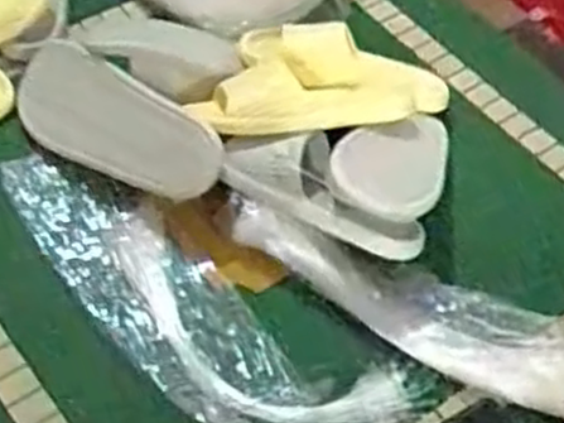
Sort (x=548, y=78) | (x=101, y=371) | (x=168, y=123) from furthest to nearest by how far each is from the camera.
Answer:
(x=548, y=78), (x=168, y=123), (x=101, y=371)

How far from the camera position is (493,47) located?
1261 mm

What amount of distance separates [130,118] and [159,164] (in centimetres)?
6.2

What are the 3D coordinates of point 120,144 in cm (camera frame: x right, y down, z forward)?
(-17.1, -7.1, 106.3)

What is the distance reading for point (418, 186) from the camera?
100.2 cm

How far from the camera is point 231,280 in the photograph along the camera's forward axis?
1021 millimetres

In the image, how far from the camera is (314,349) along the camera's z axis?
3.189ft

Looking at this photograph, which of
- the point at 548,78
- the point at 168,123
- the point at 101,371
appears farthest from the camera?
the point at 548,78

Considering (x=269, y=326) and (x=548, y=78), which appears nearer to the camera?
(x=269, y=326)

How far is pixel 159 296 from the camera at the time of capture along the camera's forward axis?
3.209 feet

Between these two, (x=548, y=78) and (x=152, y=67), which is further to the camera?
(x=548, y=78)

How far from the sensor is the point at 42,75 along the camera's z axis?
108.3cm

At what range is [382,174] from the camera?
3.300ft

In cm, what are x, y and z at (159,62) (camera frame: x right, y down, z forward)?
(-13.0, -15.8, 106.8)

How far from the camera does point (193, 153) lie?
3.412 feet

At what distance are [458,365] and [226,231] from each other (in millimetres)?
264

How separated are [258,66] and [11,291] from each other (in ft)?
1.12

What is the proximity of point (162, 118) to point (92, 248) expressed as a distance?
15.7 cm

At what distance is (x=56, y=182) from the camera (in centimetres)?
105.0

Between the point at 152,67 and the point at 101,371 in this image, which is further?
the point at 152,67

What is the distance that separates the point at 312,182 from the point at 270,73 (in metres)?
0.14

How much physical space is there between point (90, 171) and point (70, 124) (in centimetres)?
5.8

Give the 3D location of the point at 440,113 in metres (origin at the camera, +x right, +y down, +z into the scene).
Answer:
(0.178, -0.110, 1.149)
